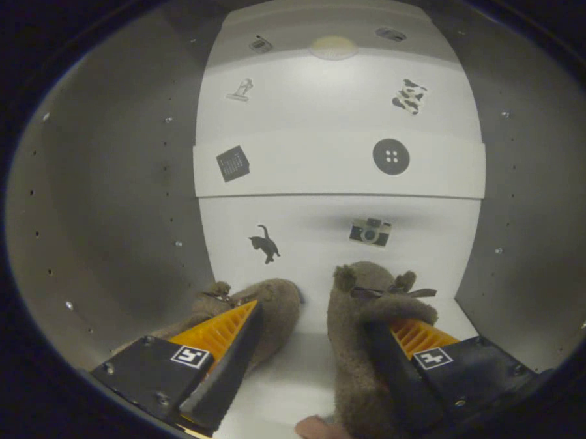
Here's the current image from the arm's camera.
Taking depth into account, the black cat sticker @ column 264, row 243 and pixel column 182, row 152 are 6.4 inches apart.
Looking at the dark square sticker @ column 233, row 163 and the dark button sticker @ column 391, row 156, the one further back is the dark square sticker.
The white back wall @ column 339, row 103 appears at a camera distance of 7.5 inches.
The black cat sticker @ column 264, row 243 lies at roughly 9.9 inches from the camera.
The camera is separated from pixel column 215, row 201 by 9.8 inches.
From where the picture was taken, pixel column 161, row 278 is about 7.2 inches away.
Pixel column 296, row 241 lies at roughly 9.5 inches from the camera.
